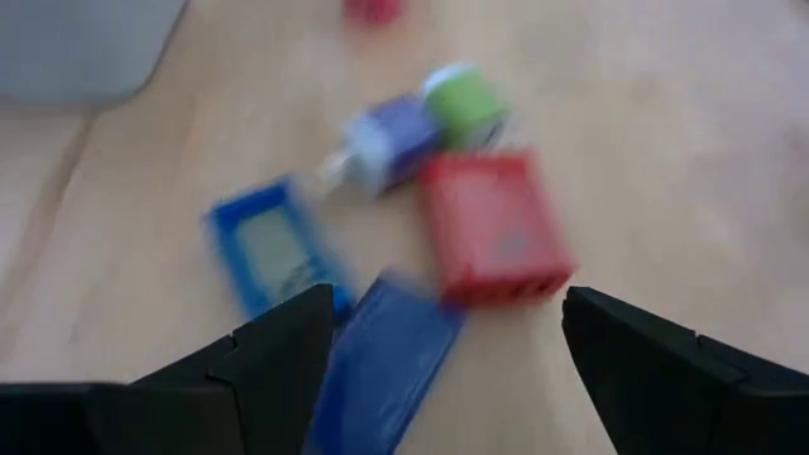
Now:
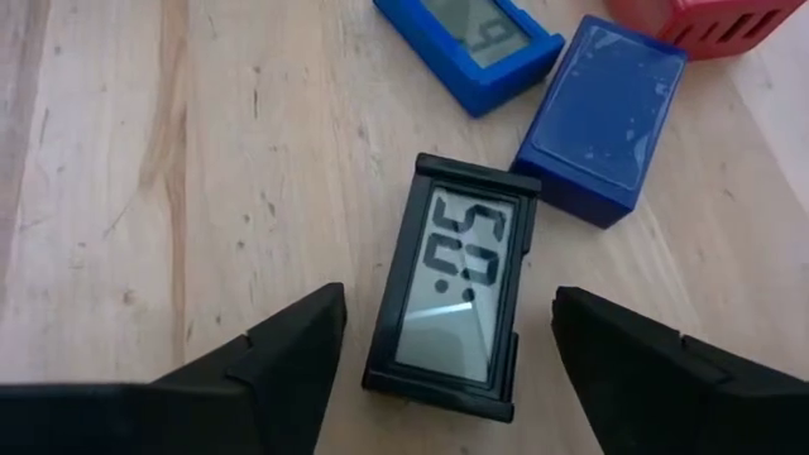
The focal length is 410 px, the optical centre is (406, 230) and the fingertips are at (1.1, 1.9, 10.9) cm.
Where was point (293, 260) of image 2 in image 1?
out of view
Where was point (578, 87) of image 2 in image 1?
[363, 341]
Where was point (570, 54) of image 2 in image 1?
[358, 311]
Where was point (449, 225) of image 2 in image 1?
out of view
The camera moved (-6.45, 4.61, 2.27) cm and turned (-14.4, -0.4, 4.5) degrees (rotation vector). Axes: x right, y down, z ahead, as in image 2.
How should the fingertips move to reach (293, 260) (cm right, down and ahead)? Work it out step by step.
Match in image 1: out of view, so can't triangulate
Depth by eye ≈ 12.1 cm
Right of the camera = (x − centre x) × depth ÷ focal length = (293 − 406) × 12.1 ÷ 410 = -3.3 cm
Down from the camera = (y − centre y) × depth ÷ focal length = (260 − 230) × 12.1 ÷ 410 = 0.9 cm
From the fingertips = (right, down, depth) − fingertips = (-3.3, 0.9, 12.1) − (1.1, 1.9, 10.9) = (-4.4, -1.0, 1.2) cm
Between the fingers? maybe
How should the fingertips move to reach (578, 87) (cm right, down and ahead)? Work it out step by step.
Match in image 1: (363, 341)
Lens distortion: small
Without the rotation = (363, 341) rotated by (14.4, 0.4, -4.5) degrees = (372, 238)
Disparity in x = 372 − 578 = -206 px
Pixels from centre = 372 − 406 = -34 px
Depth = (focal length × move right − pixels from centre × move ahead) ÷ disparity = (410 × (-6.45) − (-34) × 2.27) ÷ (-206) = (-2644.5 − (-77.18)) ÷ (-206) = -2567.32 ÷ (-206) = 12.5 cm
Right of the camera = (x − centre x) × depth ÷ focal length = (578 − 406) × 12.5 ÷ 410 = 5.2 cm
Down from the camera = (y − centre y) × depth ÷ focal length = (87 − 230) × 12.5 ÷ 410 = -4.4 cm
From the fingertips = (right, down, depth) − fingertips = (5.2, -4.4, 12.5) − (1.1, 1.9, 10.9) = (4.1, -6.3, 1.6) cm
Between the fingers? no
